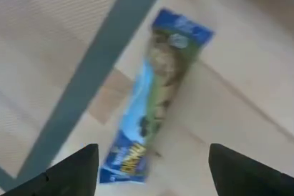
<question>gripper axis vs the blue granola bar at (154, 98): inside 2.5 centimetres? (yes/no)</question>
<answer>yes</answer>
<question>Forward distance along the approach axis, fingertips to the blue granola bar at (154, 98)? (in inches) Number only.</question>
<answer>2.2</answer>
